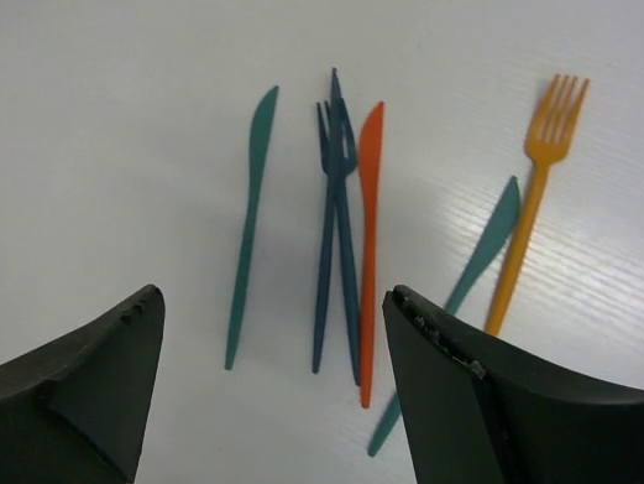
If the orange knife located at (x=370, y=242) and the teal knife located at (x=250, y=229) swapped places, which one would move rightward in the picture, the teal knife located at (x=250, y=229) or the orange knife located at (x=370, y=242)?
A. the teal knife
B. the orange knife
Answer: A
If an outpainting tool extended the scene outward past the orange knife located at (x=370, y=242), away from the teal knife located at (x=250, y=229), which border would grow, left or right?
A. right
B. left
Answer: A
